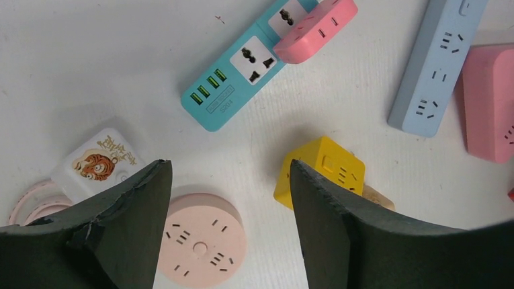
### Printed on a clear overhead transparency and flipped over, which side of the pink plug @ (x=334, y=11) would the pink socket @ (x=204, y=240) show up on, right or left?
right

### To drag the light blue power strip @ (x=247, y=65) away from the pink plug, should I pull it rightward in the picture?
no

